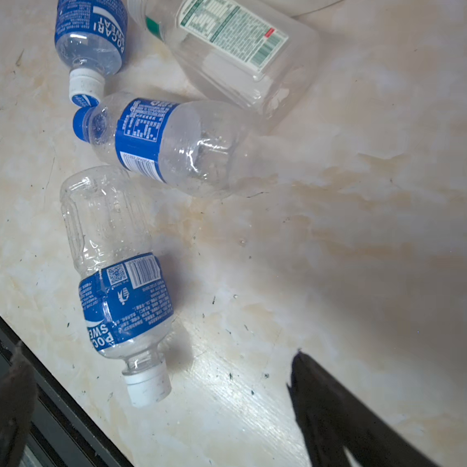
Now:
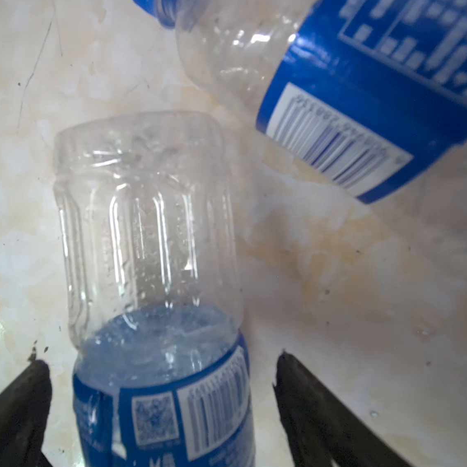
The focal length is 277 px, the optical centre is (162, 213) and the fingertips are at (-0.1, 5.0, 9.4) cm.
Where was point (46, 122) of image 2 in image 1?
[56, 201]
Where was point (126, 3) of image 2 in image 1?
[80, 141]
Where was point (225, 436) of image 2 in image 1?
[148, 281]
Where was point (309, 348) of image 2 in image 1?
[196, 270]
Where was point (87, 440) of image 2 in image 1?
[87, 300]
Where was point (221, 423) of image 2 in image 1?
[145, 275]
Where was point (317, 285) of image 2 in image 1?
[189, 236]
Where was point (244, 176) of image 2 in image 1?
[145, 195]
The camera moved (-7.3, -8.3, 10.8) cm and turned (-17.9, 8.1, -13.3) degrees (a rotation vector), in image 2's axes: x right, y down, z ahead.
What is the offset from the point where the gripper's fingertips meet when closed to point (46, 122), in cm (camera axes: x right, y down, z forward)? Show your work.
Match in image 1: (56, 201)
Lens distortion: small, but non-square pixels can throw off triangulation
Estimated depth ≈ 14.5 cm
Right of the camera ≈ -6.0 cm
Down from the camera ≈ -4.5 cm
Offset = (right, down, depth) − fingertips = (-6.0, -4.5, 14.5) − (-0.1, 5.0, 9.4) = (-5.9, -9.5, 5.1) cm
Between the fingers? no
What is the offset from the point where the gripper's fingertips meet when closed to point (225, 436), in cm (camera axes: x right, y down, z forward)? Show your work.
Match in image 1: (148, 281)
Lens distortion: small
With the camera's turn undone = (148, 281) rotated by (17.9, -8.1, 13.3) degrees = (104, 185)
Shift in y = 185 − 436 = -251 px
Pixels from centre = 185 − 213 = -28 px
Depth = (focal length × move down − pixels from centre × move ahead) ÷ shift = (277 × (-8.3) − (-28) × 10.8) ÷ (-251) = (-2299.1 − (-302.4)) ÷ (-251) = -1996.7 ÷ (-251) = 8.0 cm
Right of the camera ≈ 1.8 cm
Down from the camera ≈ 6.0 cm
Offset = (right, down, depth) − fingertips = (1.8, 6.0, 8.0) − (-0.1, 5.0, 9.4) = (1.9, 1.0, -1.4) cm
Between the fingers? yes
